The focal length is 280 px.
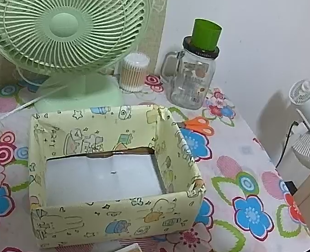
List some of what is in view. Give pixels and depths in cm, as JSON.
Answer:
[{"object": "paper-covered cardboard box", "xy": [110, 217], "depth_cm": 28.5}, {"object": "green desk fan", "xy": [65, 22], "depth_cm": 31.7}]

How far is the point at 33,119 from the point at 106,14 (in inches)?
6.52

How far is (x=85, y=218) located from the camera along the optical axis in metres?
0.278

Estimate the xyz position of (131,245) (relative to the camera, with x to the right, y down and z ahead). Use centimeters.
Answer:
(-2.6, 14.8, 32.5)

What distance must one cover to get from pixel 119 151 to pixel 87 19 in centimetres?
21.7

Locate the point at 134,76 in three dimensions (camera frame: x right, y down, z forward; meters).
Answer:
(-0.039, -0.104, 0.585)

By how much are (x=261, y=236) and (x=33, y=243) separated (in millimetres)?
348

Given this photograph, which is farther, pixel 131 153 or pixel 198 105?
pixel 198 105

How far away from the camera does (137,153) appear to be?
45.7cm

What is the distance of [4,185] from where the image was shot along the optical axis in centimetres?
36.4

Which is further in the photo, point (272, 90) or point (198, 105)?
point (272, 90)

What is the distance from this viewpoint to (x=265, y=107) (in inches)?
36.99

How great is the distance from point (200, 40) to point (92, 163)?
0.306m

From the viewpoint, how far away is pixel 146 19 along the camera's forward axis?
0.371m

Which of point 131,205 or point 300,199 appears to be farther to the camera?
point 300,199

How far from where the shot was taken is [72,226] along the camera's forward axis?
0.924 ft

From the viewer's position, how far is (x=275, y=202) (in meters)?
0.472

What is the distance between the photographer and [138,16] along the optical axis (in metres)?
0.359
